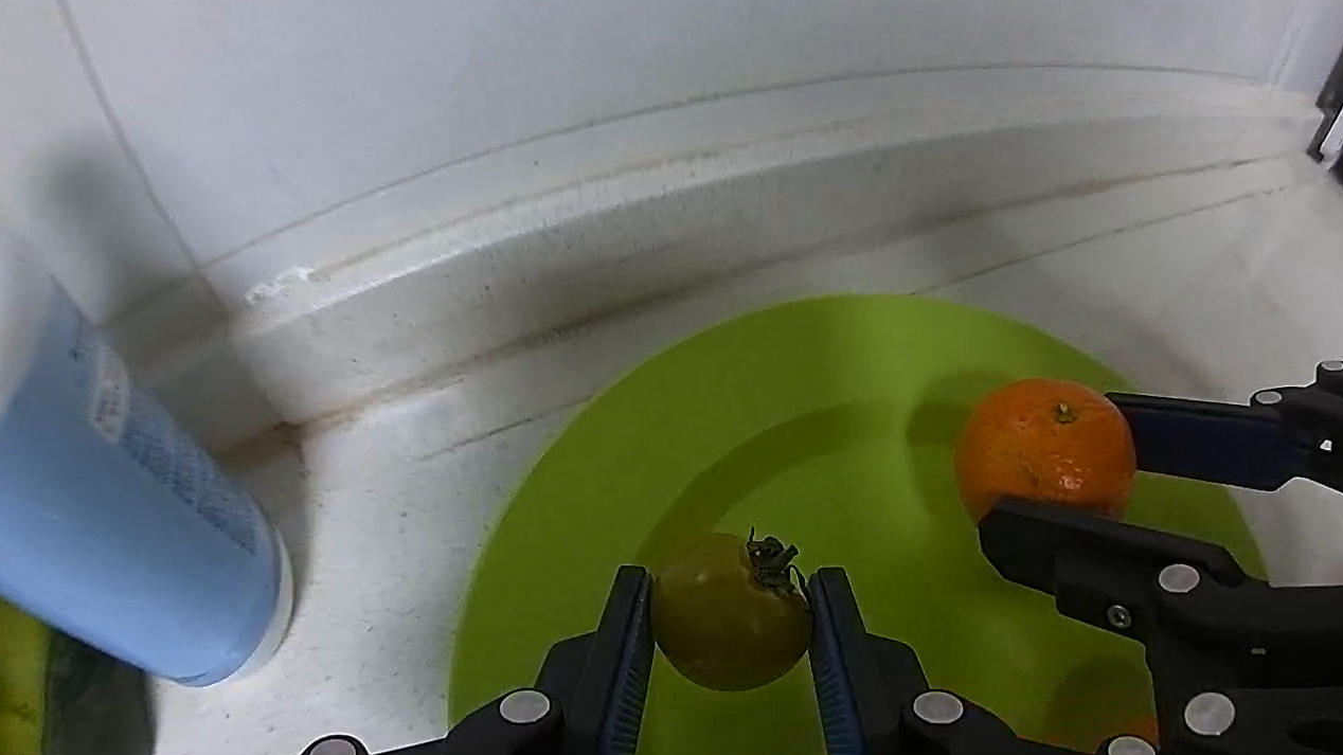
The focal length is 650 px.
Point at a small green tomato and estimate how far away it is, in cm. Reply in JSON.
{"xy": [731, 611], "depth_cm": 10.1}
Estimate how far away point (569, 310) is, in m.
0.20
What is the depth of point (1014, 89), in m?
0.21
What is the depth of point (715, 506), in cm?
16.4
